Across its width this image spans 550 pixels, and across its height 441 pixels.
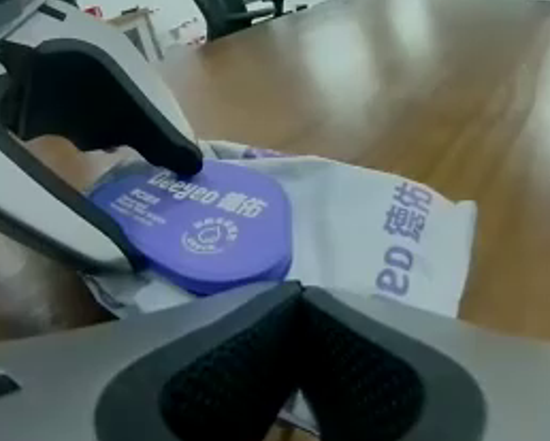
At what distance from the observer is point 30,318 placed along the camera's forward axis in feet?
0.553

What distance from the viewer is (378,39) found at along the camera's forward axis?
14.49 inches

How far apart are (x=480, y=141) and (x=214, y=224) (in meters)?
0.172

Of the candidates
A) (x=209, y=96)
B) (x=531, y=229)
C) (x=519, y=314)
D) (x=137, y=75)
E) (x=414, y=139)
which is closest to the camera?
(x=519, y=314)

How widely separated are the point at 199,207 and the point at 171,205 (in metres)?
0.015

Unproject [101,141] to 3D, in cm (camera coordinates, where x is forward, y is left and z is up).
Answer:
(18.2, 10.6, 4.3)

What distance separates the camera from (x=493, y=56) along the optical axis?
265mm

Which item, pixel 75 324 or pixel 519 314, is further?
pixel 75 324

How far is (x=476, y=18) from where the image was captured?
14.58 inches

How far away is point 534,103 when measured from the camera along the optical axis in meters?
0.193

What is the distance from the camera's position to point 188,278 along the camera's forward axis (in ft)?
0.418

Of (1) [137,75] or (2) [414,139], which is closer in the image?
(1) [137,75]

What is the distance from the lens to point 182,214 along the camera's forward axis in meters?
0.151

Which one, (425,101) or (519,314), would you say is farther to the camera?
(425,101)

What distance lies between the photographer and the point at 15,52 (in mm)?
111

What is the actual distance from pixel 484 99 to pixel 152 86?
245 millimetres

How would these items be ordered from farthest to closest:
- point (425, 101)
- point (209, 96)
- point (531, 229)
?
point (209, 96), point (425, 101), point (531, 229)

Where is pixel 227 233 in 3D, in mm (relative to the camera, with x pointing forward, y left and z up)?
(141, 20, -6)

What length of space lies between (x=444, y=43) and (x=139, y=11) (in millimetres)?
1442

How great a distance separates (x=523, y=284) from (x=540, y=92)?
19.6cm

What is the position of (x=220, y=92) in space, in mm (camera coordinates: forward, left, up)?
(332, 62, 137)

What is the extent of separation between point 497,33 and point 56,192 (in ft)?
1.561

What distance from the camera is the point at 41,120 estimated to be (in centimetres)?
15.6
